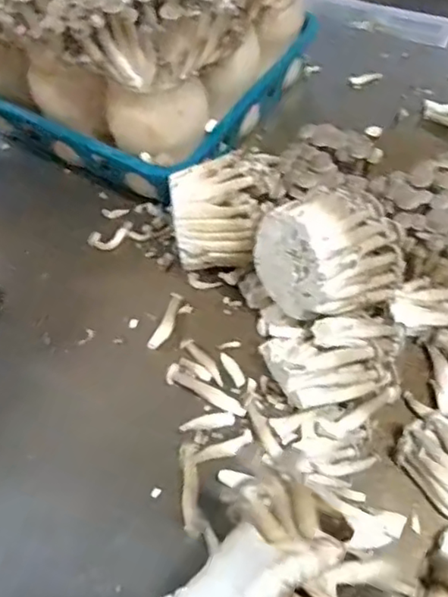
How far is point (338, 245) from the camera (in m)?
0.614
